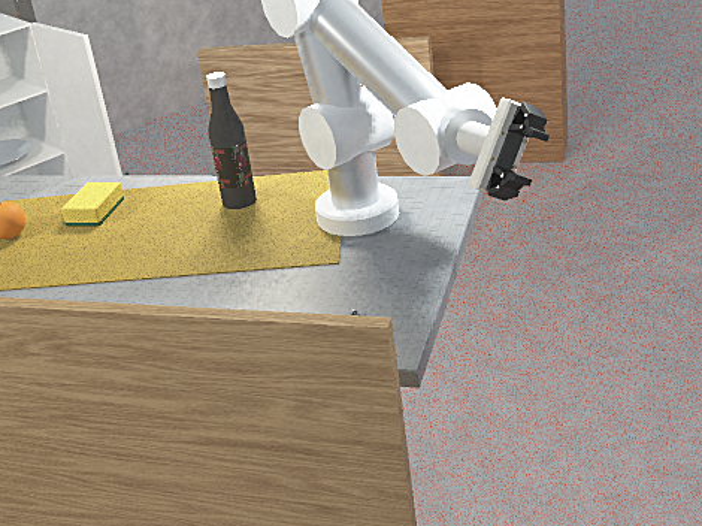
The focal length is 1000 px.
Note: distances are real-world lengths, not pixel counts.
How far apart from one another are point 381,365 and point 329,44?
22.07 inches

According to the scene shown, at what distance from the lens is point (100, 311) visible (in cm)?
115.0

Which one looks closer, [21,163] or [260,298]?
[260,298]

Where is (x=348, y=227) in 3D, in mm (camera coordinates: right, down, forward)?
(-4, -55, 1548)

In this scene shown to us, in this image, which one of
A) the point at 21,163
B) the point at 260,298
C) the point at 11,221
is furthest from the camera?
the point at 21,163

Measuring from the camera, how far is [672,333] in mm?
2734

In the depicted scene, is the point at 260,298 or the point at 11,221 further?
the point at 11,221

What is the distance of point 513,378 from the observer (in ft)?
8.673

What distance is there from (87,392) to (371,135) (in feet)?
1.881

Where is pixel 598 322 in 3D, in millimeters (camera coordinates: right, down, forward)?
(680, 161, 2820)

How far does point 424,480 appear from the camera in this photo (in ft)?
7.717

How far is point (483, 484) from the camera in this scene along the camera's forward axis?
232.0 centimetres

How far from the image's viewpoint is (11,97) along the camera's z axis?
273.0 cm

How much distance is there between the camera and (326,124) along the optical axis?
4.820ft

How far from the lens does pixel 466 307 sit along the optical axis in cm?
296.0

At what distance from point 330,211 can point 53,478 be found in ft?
1.881

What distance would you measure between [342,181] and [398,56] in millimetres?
229
